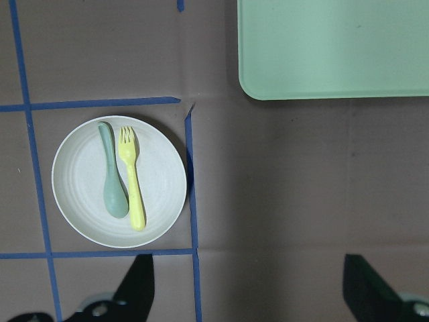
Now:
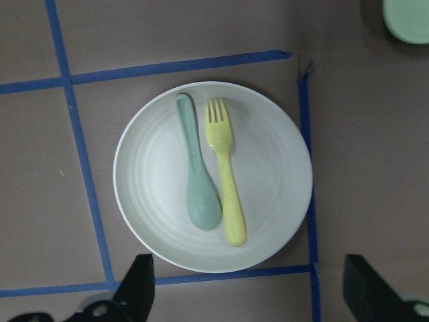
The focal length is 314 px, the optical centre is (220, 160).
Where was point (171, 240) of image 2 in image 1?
[94, 224]
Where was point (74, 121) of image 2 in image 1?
[30, 135]
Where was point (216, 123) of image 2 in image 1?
[125, 143]
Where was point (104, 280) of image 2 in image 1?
[44, 251]
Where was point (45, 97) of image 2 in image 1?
[12, 117]
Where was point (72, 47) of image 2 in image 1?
[32, 85]
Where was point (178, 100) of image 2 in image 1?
[99, 126]
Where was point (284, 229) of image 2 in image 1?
[173, 220]
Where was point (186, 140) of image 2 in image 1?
[105, 153]
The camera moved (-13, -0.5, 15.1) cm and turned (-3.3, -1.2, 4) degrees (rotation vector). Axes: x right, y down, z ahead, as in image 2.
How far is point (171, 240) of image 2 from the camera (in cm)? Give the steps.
In image 1: (94, 224)
Lens distortion: small
Without the rotation = (94, 224) rotated by (3.3, 1.2, -4) degrees = (107, 213)
Parallax in x = 107 − 171 = -64 px
Pixels from centre = 107 − 220 = -113 px
Depth = (focal length × move right − pixels from centre × move ahead) / parallax = (314 × (-13) − (-113) × 15.1) / (-64) = (-4082 − (-1706.3)) / (-64) = -2375.7 / (-64) = 37.1 cm
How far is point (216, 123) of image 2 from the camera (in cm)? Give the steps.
In image 1: (125, 143)
Lens distortion: small
Without the rotation = (125, 143) rotated by (3.3, 1.2, -4) degrees = (130, 131)
Parallax in x = 130 − 216 = -86 px
Pixels from centre = 130 − 220 = -90 px
Depth = (focal length × move right − pixels from centre × move ahead) / parallax = (314 × (-13) − (-90) × 15.1) / (-86) = (-4082 − (-1359)) / (-86) = -2723 / (-86) = 31.7 cm
